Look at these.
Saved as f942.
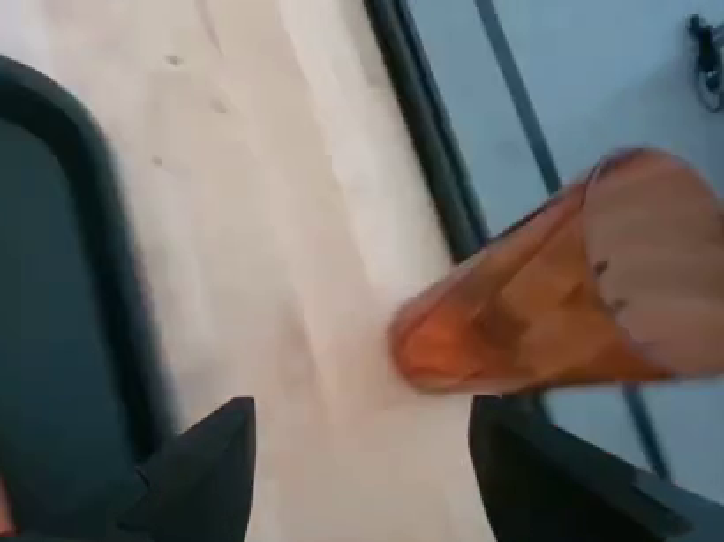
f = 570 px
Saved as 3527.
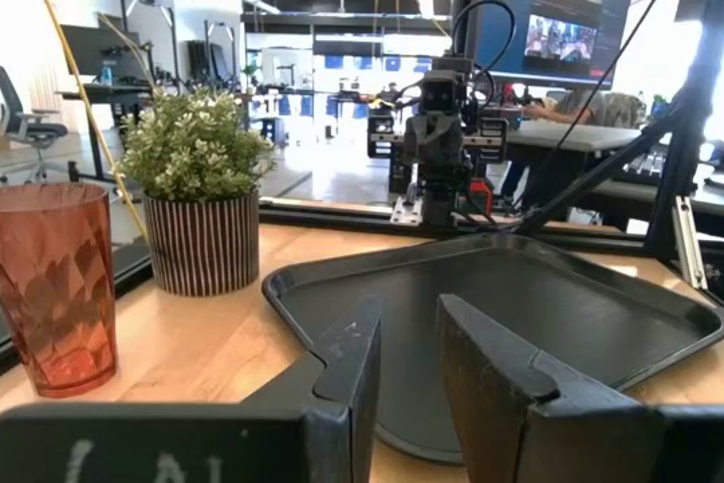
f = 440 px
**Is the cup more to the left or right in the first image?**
right

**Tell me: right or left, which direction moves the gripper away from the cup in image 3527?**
right

